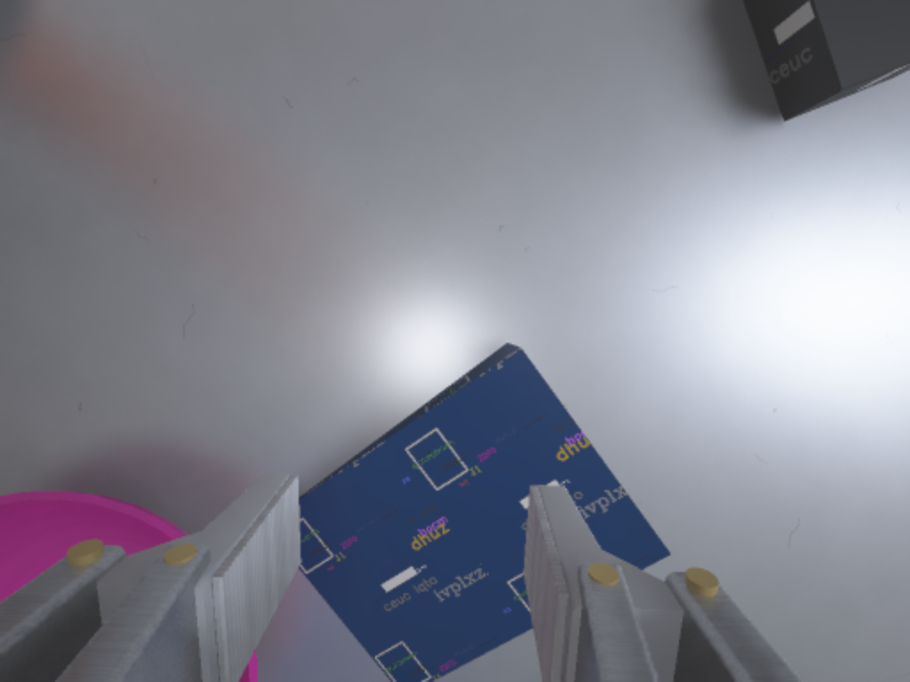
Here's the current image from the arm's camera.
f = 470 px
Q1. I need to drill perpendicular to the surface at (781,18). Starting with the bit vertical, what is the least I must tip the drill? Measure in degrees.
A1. 90

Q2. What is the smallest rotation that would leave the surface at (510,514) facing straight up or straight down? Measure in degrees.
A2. 13

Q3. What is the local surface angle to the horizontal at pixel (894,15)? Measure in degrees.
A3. 0

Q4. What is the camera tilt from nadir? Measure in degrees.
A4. 5

